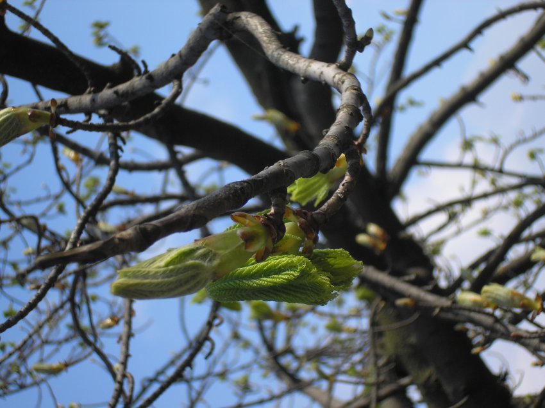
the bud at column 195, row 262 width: 1.6 cm
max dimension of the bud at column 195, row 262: 6.2 cm
